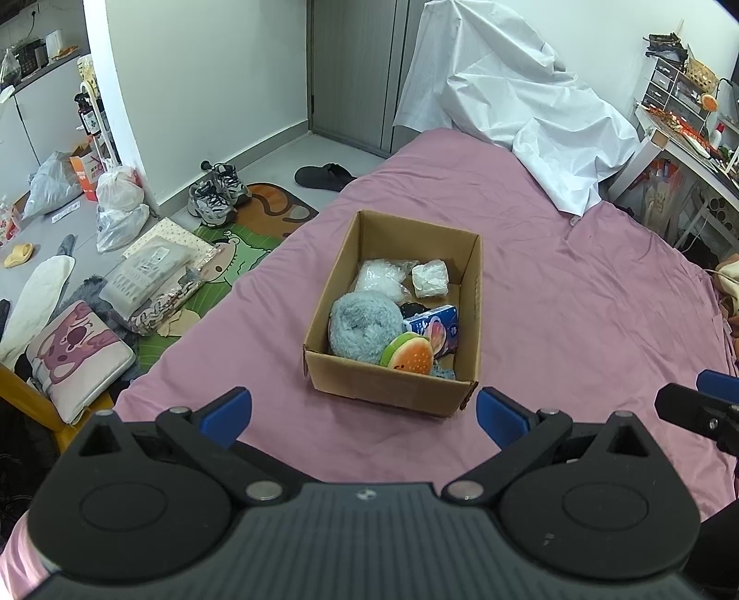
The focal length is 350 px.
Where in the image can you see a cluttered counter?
(684,148)

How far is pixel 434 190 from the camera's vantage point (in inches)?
22.87

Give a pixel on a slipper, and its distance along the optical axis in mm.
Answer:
(324, 177), 1282 mm

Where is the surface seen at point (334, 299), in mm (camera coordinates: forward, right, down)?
(359, -32, -9)

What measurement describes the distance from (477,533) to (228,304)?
1.384 feet

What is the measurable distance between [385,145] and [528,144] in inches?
35.72

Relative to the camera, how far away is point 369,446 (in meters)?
0.33

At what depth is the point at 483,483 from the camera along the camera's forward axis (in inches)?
2.41

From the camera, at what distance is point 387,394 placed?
0.32m

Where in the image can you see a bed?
(578, 300)

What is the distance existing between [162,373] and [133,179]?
1.09m

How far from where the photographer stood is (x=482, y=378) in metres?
0.38

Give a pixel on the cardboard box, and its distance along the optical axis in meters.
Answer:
[388,388], 0.305 meters

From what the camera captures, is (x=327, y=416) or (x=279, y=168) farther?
(x=279, y=168)

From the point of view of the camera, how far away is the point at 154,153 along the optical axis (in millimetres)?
1002

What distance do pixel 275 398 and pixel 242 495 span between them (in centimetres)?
30.7

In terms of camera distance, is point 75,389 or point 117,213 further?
point 117,213

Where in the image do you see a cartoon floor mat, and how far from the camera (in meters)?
(240, 249), 1.093 meters

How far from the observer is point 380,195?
0.56 meters

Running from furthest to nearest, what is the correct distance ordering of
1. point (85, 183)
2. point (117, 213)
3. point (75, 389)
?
point (85, 183)
point (117, 213)
point (75, 389)

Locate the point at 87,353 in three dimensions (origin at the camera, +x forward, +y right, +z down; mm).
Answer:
(725, -775, 125)

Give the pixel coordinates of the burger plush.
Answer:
[409, 354]

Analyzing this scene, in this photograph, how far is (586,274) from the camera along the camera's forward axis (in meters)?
0.48
